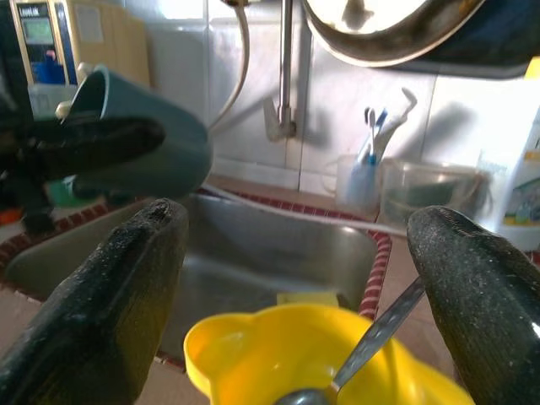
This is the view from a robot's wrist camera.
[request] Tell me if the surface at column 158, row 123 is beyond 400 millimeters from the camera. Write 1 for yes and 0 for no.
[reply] 0
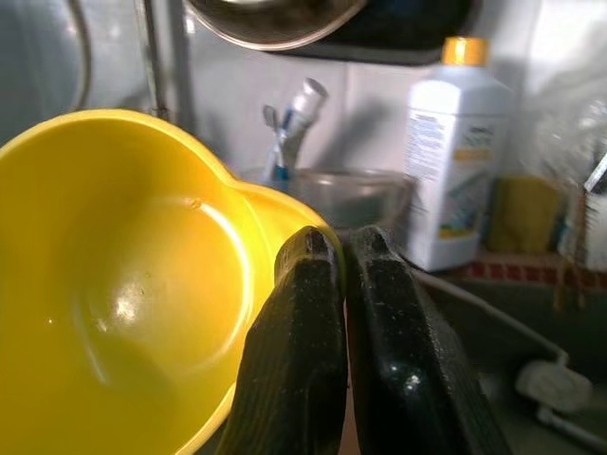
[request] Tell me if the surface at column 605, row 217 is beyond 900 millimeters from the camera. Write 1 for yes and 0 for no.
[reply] 0
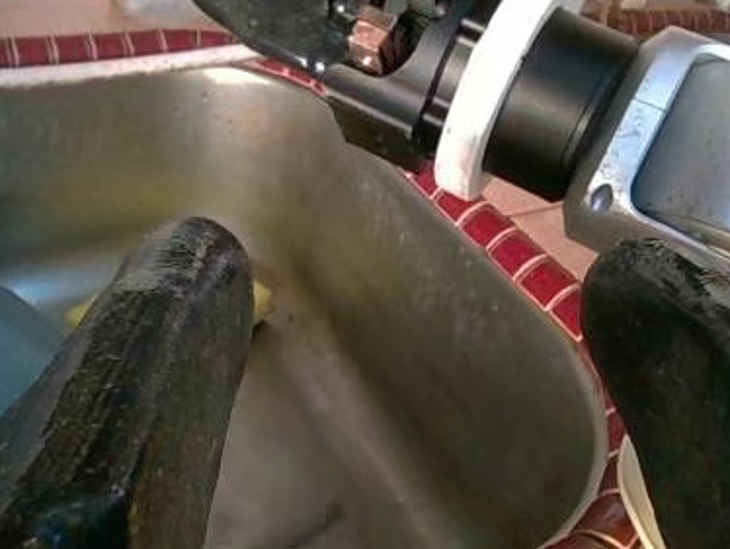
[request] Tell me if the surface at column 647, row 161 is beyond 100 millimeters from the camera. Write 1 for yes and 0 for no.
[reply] 1
